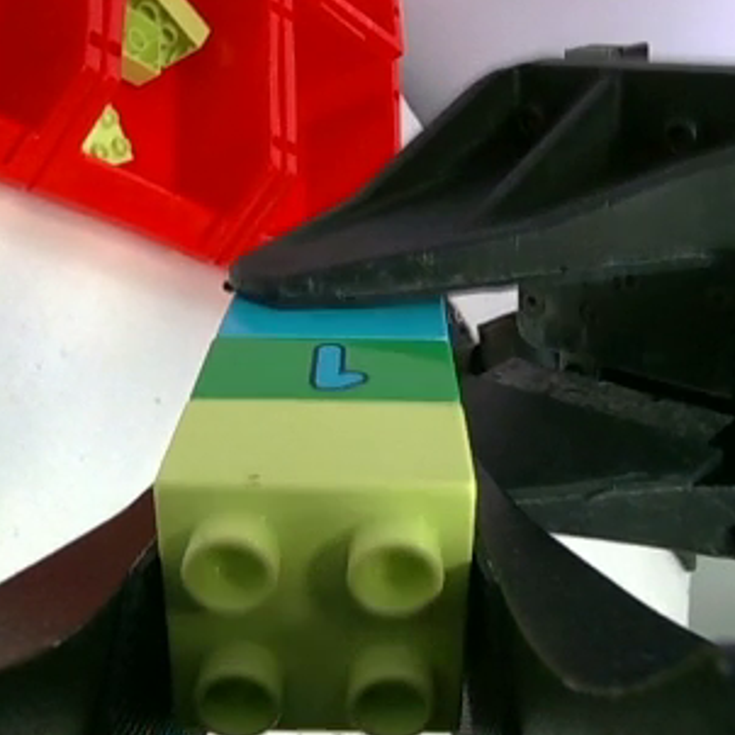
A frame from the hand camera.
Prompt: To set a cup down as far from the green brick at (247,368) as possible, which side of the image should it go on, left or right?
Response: Right.

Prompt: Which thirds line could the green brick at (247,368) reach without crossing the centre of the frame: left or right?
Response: Left.

